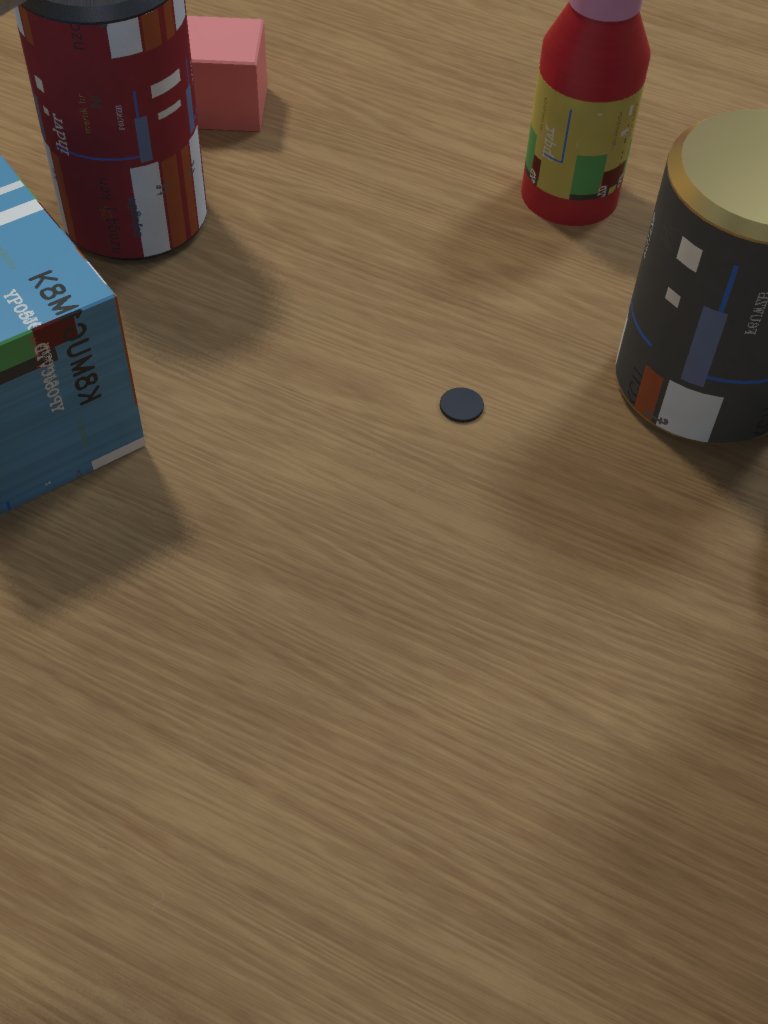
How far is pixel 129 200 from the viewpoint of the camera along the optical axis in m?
0.52

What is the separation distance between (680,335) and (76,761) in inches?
10.32

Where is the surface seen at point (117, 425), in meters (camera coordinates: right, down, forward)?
(-0.101, -0.033, 0.466)

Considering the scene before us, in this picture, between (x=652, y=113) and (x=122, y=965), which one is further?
(x=652, y=113)

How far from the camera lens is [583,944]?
1.217 feet

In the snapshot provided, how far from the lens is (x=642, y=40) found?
20.23 inches

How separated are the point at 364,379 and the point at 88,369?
0.12m

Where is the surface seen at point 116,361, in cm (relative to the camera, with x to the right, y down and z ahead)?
(-9.6, -5.4, 44.3)

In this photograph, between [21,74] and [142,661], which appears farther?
[21,74]

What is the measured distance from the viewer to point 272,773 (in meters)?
0.40

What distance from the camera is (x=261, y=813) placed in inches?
15.49

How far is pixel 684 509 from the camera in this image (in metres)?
0.47

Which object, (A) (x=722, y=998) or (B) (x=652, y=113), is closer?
(A) (x=722, y=998)

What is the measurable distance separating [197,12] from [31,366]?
339mm

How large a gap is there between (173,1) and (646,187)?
244mm

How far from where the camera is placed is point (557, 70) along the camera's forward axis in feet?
1.70

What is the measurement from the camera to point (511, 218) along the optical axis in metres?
0.57
